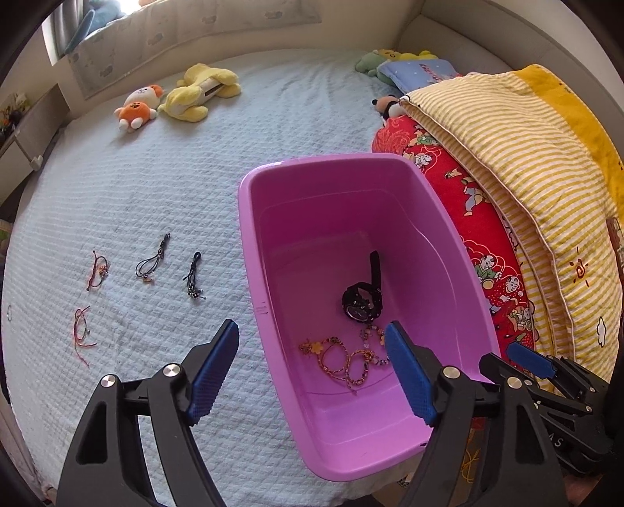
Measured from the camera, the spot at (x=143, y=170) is 46.6 centimeters away.
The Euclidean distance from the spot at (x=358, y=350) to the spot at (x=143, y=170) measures 64.0 centimeters.
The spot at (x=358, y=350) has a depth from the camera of 37.8 centimeters.
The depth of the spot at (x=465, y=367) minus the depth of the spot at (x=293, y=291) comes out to -14.5 centimeters.
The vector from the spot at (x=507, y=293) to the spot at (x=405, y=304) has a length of 18.9 centimeters.
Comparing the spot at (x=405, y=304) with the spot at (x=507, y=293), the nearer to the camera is the spot at (x=507, y=293).
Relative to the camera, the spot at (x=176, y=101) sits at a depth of 47.9 centimeters.
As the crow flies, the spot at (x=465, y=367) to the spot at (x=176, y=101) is 86.9 centimeters.
